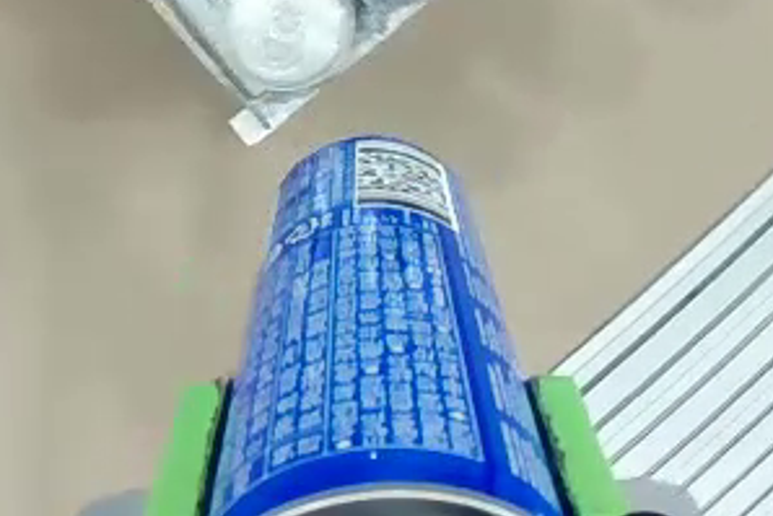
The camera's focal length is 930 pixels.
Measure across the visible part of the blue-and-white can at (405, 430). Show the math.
True size ≈ 4.3 cm
Endpoints: (224, 430), (540, 430)
Size in the image = 540 - 224 = 316 px
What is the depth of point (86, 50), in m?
0.469
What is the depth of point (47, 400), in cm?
47.2
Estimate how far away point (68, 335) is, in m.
0.472
